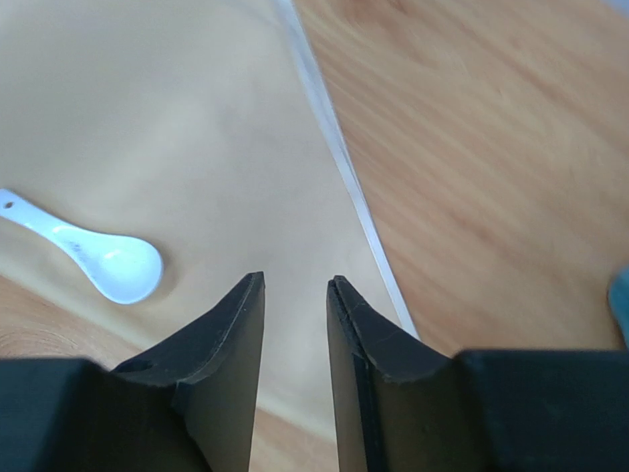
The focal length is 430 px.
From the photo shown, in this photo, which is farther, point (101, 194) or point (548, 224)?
point (548, 224)

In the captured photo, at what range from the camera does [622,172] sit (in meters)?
0.364

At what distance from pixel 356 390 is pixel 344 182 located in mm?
267

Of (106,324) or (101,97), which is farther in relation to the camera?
(101,97)

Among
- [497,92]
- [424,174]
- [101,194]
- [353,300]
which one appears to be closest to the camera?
[353,300]

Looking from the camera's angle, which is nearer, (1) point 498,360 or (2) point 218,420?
(1) point 498,360

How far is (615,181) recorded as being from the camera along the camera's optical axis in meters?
0.361

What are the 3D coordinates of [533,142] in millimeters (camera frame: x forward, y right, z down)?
(358, 178, -76)

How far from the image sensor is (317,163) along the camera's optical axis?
328 mm

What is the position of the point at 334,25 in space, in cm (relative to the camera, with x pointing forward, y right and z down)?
(35.7, 1.6, -17.5)

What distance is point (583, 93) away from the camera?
0.375m

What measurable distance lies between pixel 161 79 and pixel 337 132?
0.142 meters

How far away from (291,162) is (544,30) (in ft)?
0.852

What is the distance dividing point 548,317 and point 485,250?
0.067m

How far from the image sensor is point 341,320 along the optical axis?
0.102 meters

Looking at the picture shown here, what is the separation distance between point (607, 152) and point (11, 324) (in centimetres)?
47.1

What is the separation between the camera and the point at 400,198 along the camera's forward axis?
33.2 cm

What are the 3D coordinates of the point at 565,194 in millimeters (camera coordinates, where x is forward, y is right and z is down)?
(352, 201, -34)

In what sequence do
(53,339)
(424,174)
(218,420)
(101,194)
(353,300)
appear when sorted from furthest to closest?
(424,174)
(101,194)
(53,339)
(353,300)
(218,420)

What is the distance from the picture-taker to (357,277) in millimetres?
314

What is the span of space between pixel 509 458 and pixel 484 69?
39.3 cm

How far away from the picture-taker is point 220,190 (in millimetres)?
313

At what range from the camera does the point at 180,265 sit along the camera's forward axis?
29.8 cm
